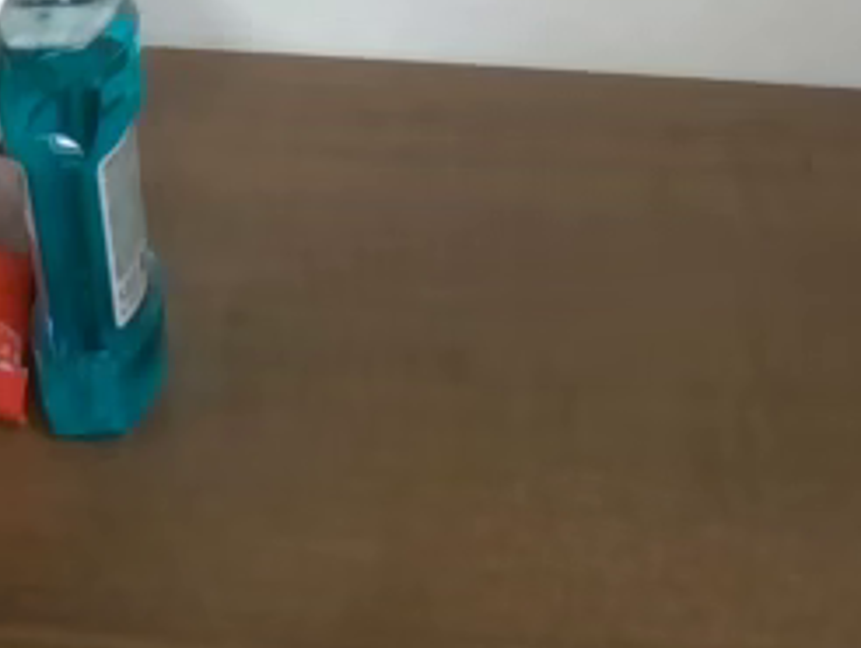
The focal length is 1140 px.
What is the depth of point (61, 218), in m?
0.318
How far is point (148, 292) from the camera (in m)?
0.355
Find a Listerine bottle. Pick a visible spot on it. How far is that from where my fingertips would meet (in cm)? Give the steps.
Where the fingertips would meet: pixel (463, 609), depth ≈ 9.5 cm
Listerine bottle: pixel (68, 26), depth ≈ 30.2 cm
Forward = object depth − fingertip depth = 30.2 − 9.5 = 20.7 cm
Right of the fingertips ≈ -10.6 cm
Down from the fingertips ≈ -7.9 cm
Straight-line distance = √(forward² + right² + down²) = √(20.7² + (-10.6)² + (-7.9)²) = 24.6 cm
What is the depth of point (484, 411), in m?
0.380
